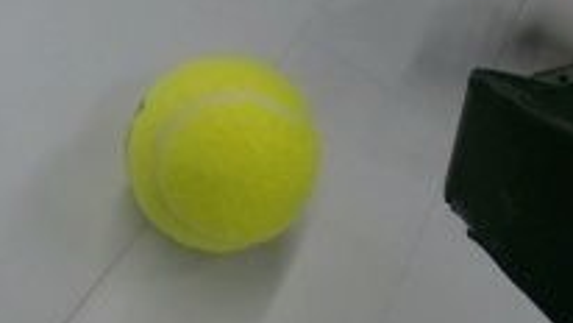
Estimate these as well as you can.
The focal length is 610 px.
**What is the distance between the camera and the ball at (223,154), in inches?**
The ball at (223,154) sits about 7.1 in away.

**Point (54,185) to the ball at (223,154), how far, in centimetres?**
It comes to 7.8 cm.

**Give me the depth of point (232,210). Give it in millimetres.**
That's 185 mm.

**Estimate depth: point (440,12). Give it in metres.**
0.369 m from the camera.

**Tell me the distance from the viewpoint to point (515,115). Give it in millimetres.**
Close to 93 mm.

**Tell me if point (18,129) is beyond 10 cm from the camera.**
yes

